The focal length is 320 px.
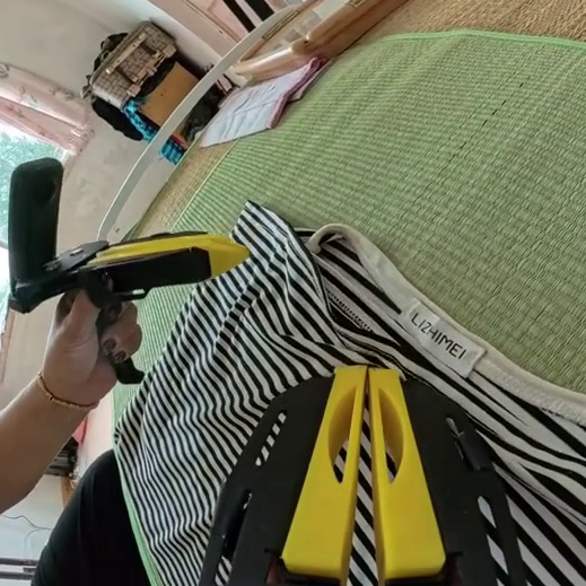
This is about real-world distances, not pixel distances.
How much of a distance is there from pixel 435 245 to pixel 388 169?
0.374 ft

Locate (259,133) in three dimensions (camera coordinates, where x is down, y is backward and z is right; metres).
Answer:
(-0.307, -0.594, -0.076)

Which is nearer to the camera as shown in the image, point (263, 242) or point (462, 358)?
point (462, 358)

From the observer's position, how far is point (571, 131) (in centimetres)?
18.1

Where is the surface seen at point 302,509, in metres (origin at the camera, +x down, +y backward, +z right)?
(0.048, -0.061, 0.000)

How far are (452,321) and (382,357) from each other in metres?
0.056

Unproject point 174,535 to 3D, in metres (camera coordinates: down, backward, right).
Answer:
(0.257, -0.281, -0.152)

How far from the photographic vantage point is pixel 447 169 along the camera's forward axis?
0.825 feet

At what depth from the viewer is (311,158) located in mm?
415

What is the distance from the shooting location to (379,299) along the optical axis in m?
0.242

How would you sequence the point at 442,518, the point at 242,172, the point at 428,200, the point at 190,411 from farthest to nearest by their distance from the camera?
the point at 242,172 > the point at 190,411 > the point at 428,200 > the point at 442,518

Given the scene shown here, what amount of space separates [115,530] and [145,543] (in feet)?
0.312

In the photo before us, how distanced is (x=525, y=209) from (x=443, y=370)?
0.135 meters

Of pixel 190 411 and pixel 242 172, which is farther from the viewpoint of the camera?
pixel 242 172

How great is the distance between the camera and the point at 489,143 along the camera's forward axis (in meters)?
0.231

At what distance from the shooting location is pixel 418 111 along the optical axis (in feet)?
1.031

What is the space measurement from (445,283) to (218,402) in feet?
0.817

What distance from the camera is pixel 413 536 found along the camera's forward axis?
50mm

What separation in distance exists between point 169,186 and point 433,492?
98.9cm

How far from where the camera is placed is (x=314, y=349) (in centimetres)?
25.6

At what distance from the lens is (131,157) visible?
2706 mm

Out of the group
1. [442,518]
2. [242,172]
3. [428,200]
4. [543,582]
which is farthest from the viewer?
[242,172]

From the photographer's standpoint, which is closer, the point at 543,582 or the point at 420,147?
the point at 543,582
